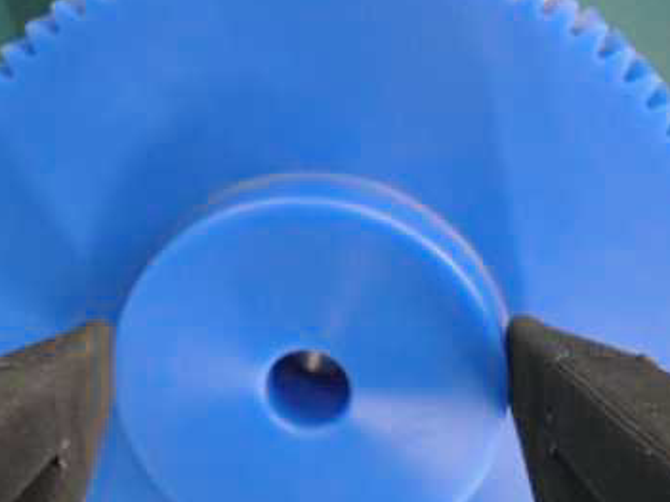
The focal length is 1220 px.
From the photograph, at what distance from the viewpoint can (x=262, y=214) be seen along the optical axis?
0.486 ft

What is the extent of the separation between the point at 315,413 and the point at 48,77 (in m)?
0.057

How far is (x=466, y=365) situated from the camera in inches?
5.94

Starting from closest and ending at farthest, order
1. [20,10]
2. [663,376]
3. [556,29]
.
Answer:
1. [663,376]
2. [556,29]
3. [20,10]

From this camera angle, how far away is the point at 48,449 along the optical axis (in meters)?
0.139

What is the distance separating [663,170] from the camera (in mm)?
159

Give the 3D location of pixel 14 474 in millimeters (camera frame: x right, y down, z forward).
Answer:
(-34, 24, 128)

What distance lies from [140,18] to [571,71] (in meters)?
0.056

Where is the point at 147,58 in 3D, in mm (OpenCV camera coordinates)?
(-24, -25, 159)

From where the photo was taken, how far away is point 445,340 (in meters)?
0.150

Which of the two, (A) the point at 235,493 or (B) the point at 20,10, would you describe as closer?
(A) the point at 235,493

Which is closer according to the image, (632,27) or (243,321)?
(243,321)

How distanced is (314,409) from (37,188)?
47 millimetres

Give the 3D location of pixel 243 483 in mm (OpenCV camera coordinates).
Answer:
(-12, 31, 159)

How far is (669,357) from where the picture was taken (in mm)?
170

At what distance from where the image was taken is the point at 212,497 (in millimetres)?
160

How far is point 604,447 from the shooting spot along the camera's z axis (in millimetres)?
116

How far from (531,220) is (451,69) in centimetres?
2.2

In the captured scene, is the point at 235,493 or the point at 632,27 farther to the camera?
the point at 632,27

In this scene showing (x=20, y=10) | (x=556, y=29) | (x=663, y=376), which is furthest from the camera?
(x=20, y=10)

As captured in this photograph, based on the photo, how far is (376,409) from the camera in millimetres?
154

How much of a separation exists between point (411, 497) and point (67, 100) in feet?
0.225
